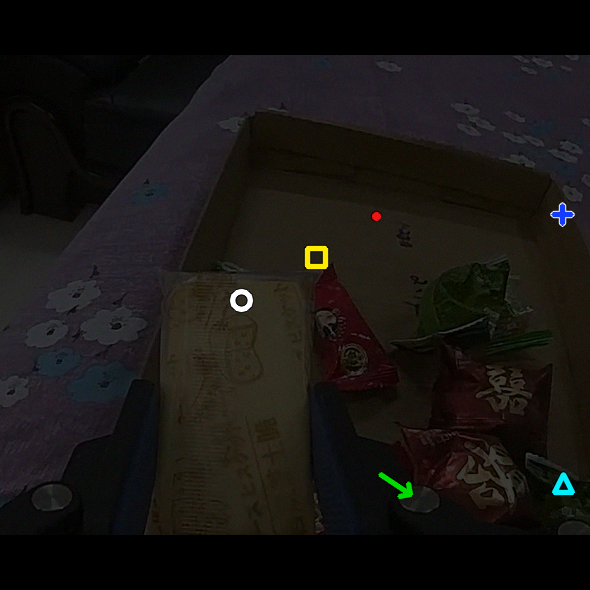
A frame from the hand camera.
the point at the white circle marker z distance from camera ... 13.0 centimetres
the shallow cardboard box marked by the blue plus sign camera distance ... 29.9 centimetres
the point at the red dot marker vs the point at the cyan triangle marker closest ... the point at the cyan triangle marker
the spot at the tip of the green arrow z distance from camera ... 8.3 centimetres
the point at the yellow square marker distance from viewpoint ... 28.3 centimetres
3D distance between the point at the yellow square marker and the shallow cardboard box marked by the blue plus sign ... 15.8 centimetres
